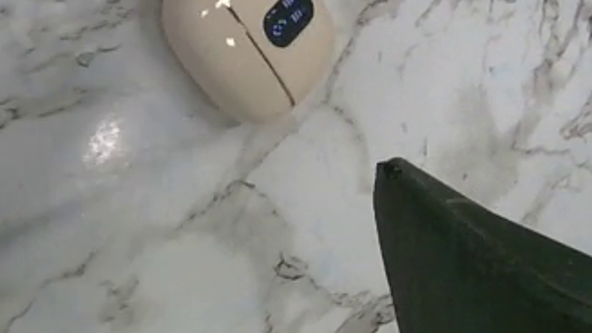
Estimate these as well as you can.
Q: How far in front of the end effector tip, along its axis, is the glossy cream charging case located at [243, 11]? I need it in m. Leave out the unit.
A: 0.059
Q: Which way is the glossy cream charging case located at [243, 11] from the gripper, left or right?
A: right
